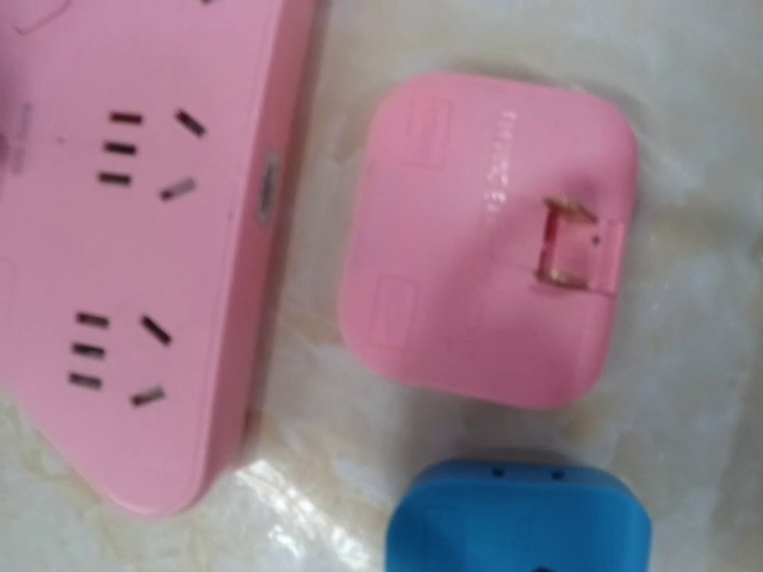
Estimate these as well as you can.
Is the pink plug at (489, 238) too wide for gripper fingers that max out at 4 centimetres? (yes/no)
yes
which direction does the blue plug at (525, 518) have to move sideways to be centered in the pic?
left
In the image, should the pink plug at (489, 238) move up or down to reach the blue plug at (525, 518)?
down
